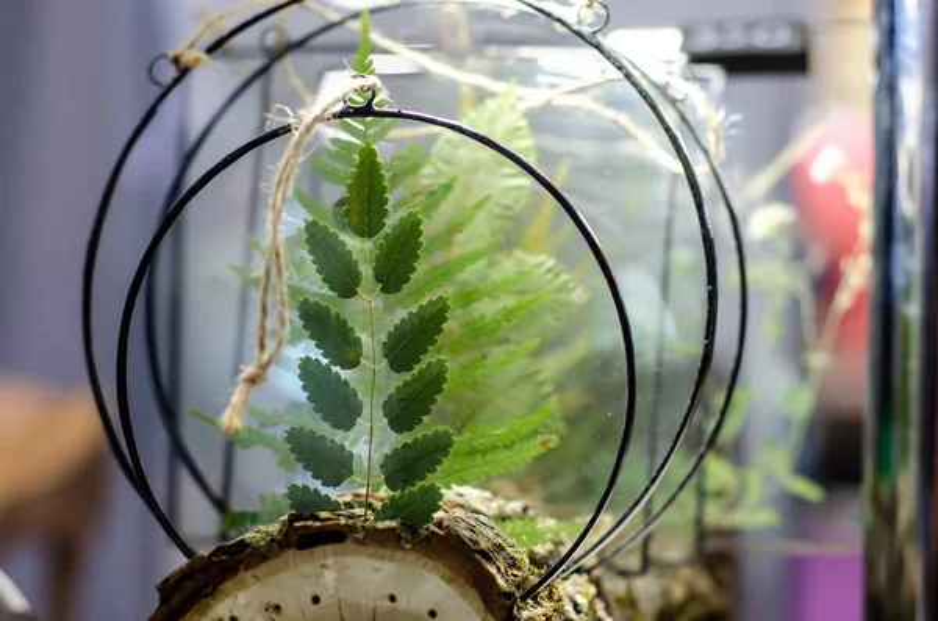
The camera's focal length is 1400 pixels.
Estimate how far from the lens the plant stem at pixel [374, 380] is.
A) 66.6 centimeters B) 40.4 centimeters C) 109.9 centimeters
B) 40.4 centimeters
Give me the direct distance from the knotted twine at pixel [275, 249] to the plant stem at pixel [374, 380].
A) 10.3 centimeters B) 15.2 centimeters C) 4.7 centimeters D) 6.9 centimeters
C) 4.7 centimeters
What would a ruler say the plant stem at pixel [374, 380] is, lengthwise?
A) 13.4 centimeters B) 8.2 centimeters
B) 8.2 centimeters
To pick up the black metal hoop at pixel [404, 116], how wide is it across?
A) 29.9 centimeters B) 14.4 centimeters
B) 14.4 centimeters
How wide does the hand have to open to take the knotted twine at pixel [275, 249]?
0.4 centimeters
